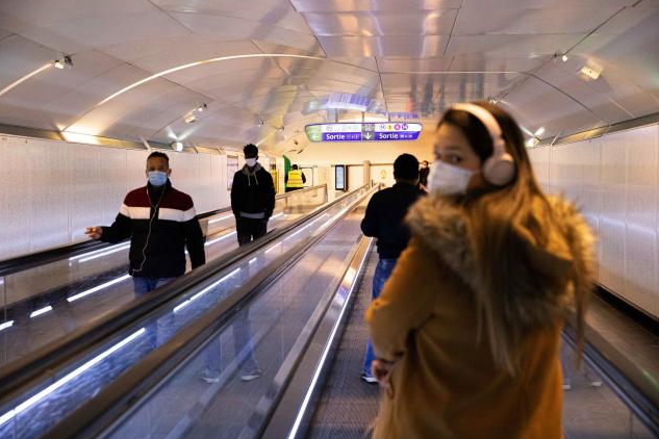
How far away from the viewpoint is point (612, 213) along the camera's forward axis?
8.15 meters

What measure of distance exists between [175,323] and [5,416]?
3.53 feet

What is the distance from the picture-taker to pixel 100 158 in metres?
9.62

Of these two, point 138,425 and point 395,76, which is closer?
point 138,425

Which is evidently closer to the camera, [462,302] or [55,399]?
[462,302]

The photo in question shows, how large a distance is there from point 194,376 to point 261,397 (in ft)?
3.28

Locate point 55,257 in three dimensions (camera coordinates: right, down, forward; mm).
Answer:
(-2536, 352, 5581)

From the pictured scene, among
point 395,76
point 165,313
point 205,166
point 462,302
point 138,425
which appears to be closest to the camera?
point 462,302

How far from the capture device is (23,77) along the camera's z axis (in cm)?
716

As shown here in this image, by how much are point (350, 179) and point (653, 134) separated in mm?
24449

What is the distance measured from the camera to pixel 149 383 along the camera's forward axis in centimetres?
190

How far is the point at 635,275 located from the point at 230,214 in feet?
26.1

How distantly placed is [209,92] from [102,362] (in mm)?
10054

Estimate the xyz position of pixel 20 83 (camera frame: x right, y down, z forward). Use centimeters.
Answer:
(-372, -164, 725)

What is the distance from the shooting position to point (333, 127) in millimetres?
20734

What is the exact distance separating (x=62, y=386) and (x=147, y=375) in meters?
0.45

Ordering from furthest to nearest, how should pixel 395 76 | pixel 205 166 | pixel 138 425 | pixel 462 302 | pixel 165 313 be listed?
pixel 205 166
pixel 395 76
pixel 165 313
pixel 138 425
pixel 462 302

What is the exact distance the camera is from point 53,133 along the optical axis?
878cm

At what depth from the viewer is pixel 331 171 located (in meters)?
30.7

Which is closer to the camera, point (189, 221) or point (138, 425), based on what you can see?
point (138, 425)

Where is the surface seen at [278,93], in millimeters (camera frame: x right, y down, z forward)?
(-1189, -2948, 14026)

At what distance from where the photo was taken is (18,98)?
7.49 metres

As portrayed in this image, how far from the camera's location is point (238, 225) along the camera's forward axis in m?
6.96
